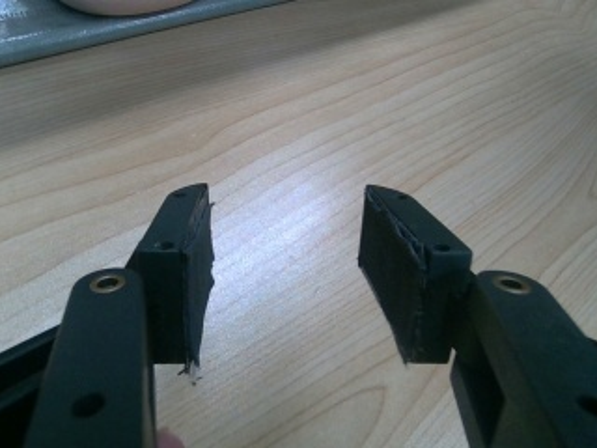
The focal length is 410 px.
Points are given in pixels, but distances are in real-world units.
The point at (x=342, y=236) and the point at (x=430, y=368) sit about 2.4 inches from each other.
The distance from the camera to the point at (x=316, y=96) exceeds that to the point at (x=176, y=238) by 5.4 inches.
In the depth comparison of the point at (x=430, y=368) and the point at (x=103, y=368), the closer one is the point at (x=103, y=368).
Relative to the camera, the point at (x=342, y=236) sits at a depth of 7.0 inches.
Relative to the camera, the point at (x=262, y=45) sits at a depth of 8.9 inches.
